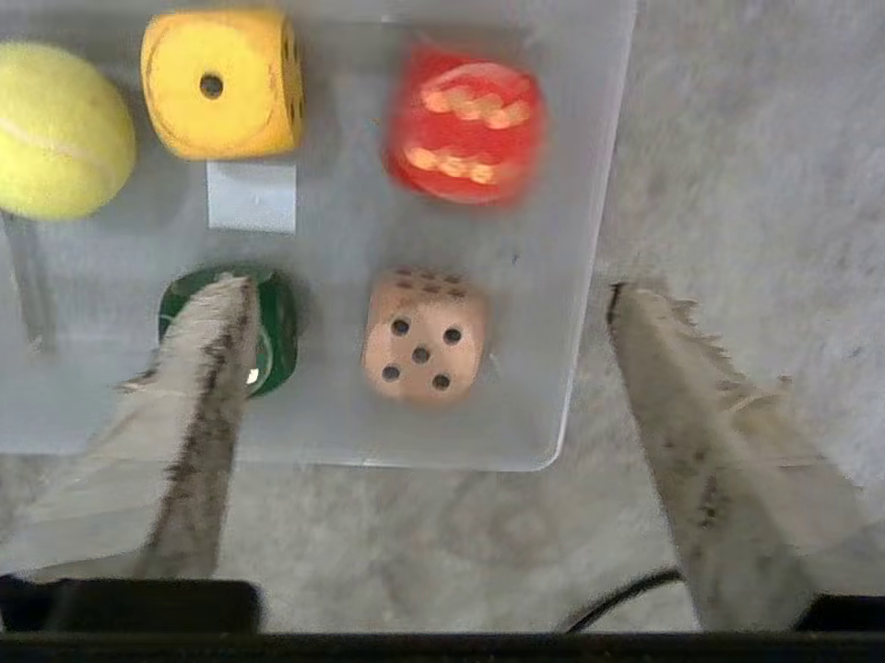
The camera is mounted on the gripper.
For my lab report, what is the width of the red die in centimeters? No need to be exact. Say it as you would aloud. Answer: six centimetres
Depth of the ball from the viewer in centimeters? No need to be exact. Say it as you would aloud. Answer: twenty-two centimetres
